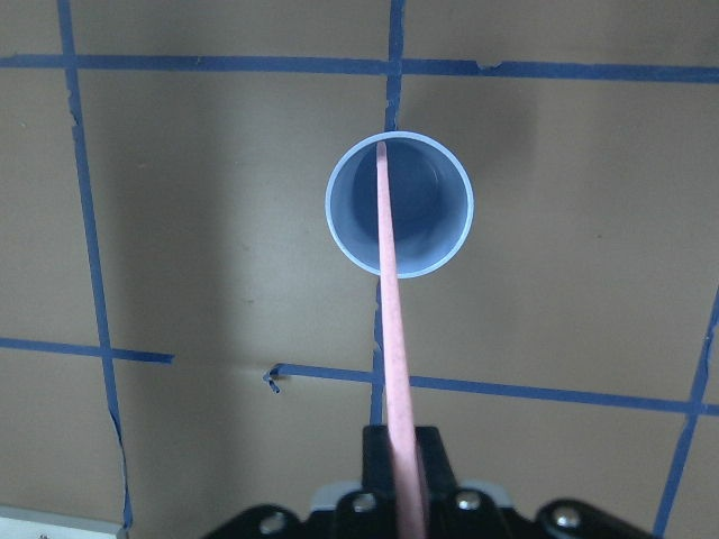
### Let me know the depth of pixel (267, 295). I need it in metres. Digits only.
0.423

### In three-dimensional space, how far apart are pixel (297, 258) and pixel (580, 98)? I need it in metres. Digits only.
0.232

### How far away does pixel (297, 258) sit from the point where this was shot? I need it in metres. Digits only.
0.410

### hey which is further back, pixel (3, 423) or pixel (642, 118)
pixel (3, 423)

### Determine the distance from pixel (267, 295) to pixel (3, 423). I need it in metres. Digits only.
0.310

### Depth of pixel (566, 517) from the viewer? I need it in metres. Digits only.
0.104

